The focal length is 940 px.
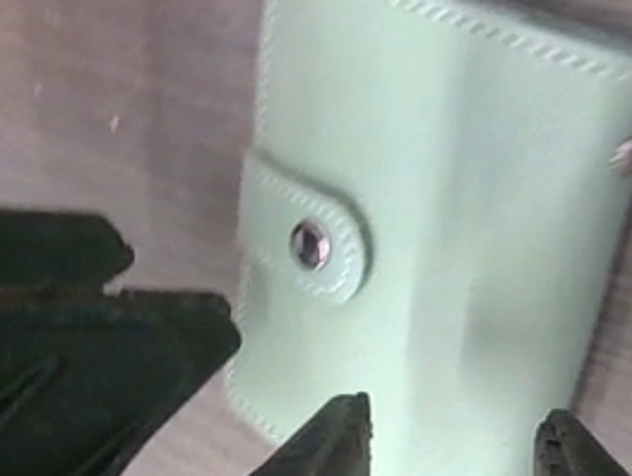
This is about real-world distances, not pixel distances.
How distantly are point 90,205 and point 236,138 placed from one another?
0.223ft

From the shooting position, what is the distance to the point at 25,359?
0.545 feet

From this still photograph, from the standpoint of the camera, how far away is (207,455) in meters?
0.263

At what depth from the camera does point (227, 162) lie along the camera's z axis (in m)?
0.229

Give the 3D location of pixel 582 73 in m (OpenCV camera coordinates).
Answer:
(0.041, -0.025, 0.143)

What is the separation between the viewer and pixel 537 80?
147 millimetres

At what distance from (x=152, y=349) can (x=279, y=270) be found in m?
0.031

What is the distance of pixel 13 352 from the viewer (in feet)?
0.539

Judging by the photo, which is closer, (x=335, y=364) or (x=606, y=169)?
(x=606, y=169)

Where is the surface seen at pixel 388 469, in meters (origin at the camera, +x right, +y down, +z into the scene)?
(0.015, 0.047, 0.187)

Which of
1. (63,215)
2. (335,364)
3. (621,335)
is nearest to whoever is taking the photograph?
(621,335)

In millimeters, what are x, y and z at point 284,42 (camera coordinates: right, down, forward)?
(-5, -37, 185)

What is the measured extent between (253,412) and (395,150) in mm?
80

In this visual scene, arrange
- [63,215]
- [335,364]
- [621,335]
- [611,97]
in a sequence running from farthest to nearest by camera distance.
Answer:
[63,215]
[335,364]
[621,335]
[611,97]

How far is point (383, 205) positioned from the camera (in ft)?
0.562

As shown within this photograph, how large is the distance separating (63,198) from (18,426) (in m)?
0.126

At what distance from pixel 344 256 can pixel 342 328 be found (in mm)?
16

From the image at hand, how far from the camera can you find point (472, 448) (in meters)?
0.174

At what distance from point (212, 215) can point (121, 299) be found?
62mm

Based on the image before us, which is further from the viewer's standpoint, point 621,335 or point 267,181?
point 267,181

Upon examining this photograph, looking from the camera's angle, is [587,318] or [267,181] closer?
[587,318]

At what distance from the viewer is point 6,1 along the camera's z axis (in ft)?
0.917

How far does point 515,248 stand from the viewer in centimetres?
15.6
